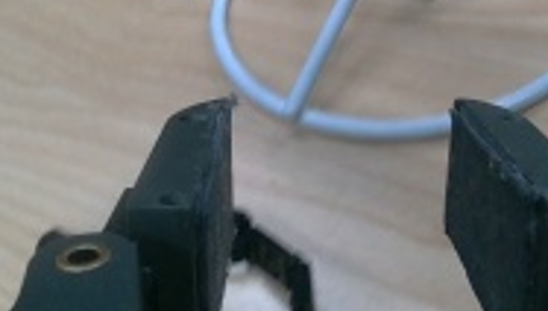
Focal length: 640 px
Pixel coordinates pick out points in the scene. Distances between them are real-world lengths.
Question: Work out how far pixel column 341, row 159 is from pixel column 356, row 162.
Answer: Around 0.4 cm

Question: Judging by depth only, is pixel column 168, row 265 nearer to the viewer than pixel column 423, row 174?
Answer: Yes

Question: I want to know how far pixel column 68, row 151 is from pixel column 423, row 174.
Answer: Around 11.5 cm

Question: So how far is pixel column 370, row 156 from pixel column 98, row 200?
Answer: Around 8.3 cm

Question: Find the distance between pixel column 341, row 159 and the camera.
Answer: Around 18.4 cm

Question: Looking at this photo, what's the depth of pixel column 68, row 151?
Answer: Around 21.2 cm

